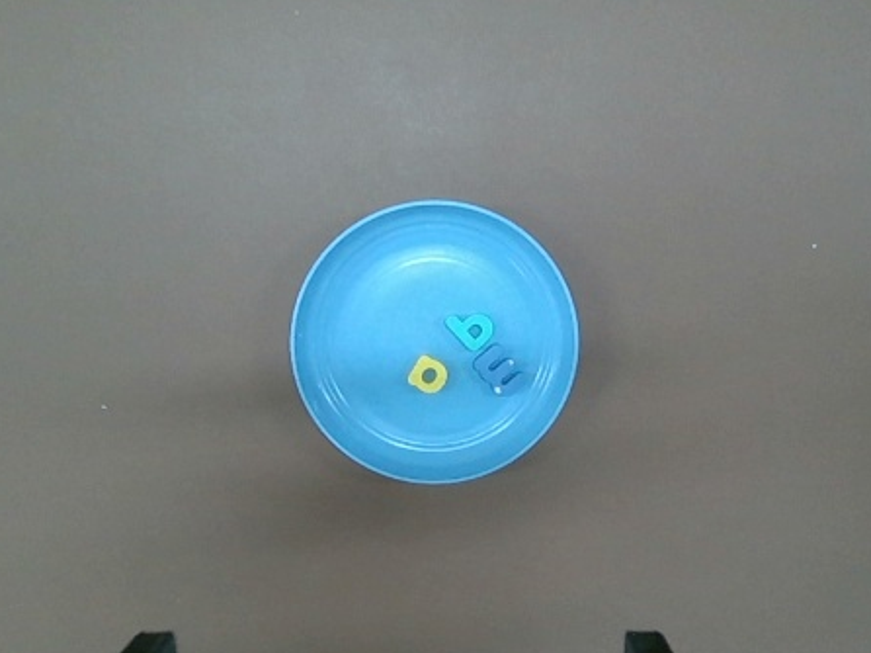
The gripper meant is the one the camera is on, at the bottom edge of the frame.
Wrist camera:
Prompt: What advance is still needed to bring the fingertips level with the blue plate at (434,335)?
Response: approx. 0.382 m

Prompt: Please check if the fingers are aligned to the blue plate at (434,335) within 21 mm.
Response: no

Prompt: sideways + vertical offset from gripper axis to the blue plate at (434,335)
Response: left: 0.002 m, up: 0.048 m

